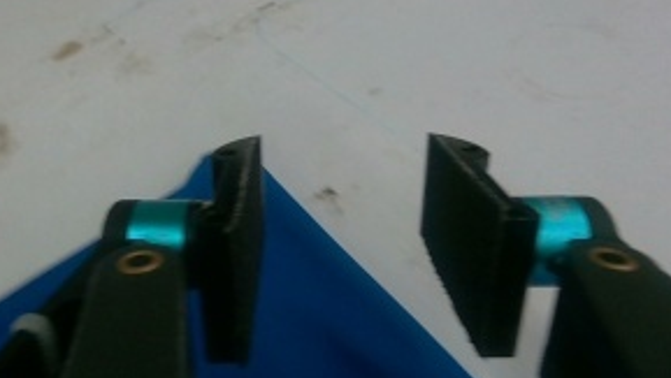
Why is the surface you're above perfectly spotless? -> It isn't; it has dark marks and stains.
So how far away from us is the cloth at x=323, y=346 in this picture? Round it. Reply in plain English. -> Close to 15 centimeters.
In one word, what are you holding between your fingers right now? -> Nothing
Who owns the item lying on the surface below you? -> I can't tell who owns it from this photo.
